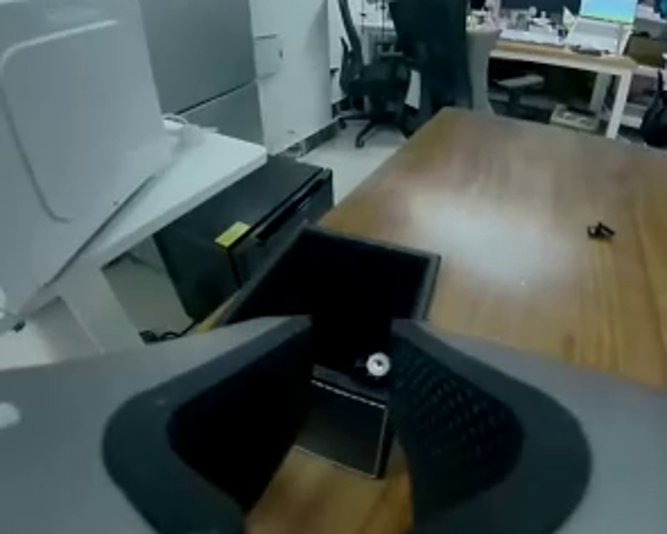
**What depth would a depth sensor at the camera report for the spot at (342, 290)? Reply in plain English.**
Around 242 mm.

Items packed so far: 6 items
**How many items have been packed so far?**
6 items have been packed so far.

**depth from camera for the spot at (460, 159)
Reply in plain English.**
Roughly 512 mm from the viewpoint.

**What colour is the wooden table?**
Brown

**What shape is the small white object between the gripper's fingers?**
Round, like a disc

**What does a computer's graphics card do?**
It processes and produces the images shown on the screen.

**Compare the depth of the spot at (561, 211) and the spot at (279, 59). Which is farther? Reply in plain English.**
Farther: the spot at (279, 59)

**For this image, determine the depth of the spot at (100, 186). Reply in plain English.**
It's roughly 335 mm from the lens.

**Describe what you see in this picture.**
A gripper reaches toward an open black box and a small round white object on a wooden table, with office chairs and desks in the background.

